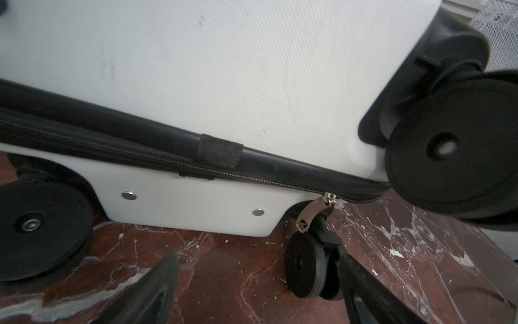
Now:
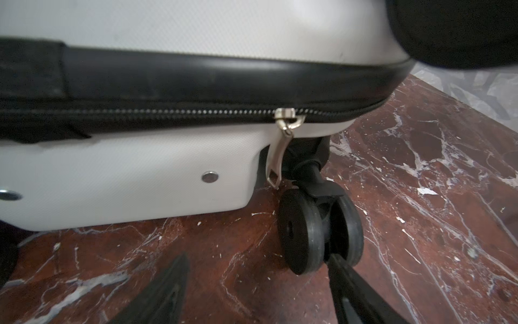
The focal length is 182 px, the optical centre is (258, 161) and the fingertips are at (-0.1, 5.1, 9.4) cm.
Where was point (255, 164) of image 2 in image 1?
[286, 210]
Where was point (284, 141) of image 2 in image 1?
[322, 206]
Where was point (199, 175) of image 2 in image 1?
[252, 210]
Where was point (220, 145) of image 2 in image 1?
[277, 196]
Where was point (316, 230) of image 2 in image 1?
[321, 266]
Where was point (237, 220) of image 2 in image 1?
[255, 245]
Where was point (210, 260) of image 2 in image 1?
[233, 273]
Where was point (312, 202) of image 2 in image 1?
[320, 244]
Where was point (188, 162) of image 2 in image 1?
[252, 202]
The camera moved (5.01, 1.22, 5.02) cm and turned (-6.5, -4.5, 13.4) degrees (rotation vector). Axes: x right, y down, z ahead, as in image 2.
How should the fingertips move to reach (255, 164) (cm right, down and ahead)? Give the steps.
Match in image 1: (286, 210)
Lens distortion: small
Corrected for the turn = (286, 210) rotated by (6.5, 4.5, -13.4) degrees = (308, 180)
Parallax in x = 308 - 255 = 53 px
Pixels from centre = 308 - 258 = 50 px
Depth = (focal length * move right - pixels from centre * move ahead) / parallax = (182 * 5.01 - 50 * 5.02) / 53 = (911.82 - 251) / 53 = 660.82 / 53 = 12.5 cm
Right of the camera = (x - centre x) * depth / focal length = (255 - 258) * 12.5 / 182 = -0.2 cm
Down from the camera = (y - centre y) * depth / focal length = (164 - 161) * 12.5 / 182 = 0.2 cm
Offset = (right, down, depth) - fingertips = (-0.2, 0.2, 12.5) - (-0.1, 5.1, 9.4) = (-0.1, -4.9, 3.1) cm
Is that point where the fingertips would close? no
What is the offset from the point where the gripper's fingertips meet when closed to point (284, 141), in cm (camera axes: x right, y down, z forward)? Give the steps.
Match in image 1: (322, 206)
Lens distortion: small
Corrected for the turn = (322, 206) rotated by (6.5, 4.5, -13.4) degrees = (344, 168)
Parallax in x = 344 - 284 = 60 px
Pixels from centre = 344 - 258 = 86 px
Depth = (focal length * move right - pixels from centre * move ahead) / parallax = (182 * 5.01 - 86 * 5.02) / 60 = (911.82 - 431.72) / 60 = 480.1 / 60 = 8.0 cm
Right of the camera = (x - centre x) * depth / focal length = (284 - 258) * 8.0 / 182 = 1.1 cm
Down from the camera = (y - centre y) * depth / focal length = (141 - 161) * 8.0 / 182 = -0.9 cm
Offset = (right, down, depth) - fingertips = (1.1, -0.9, 8.0) - (-0.1, 5.1, 9.4) = (1.2, -6.0, -1.4) cm
Is that point where the fingertips would close? no
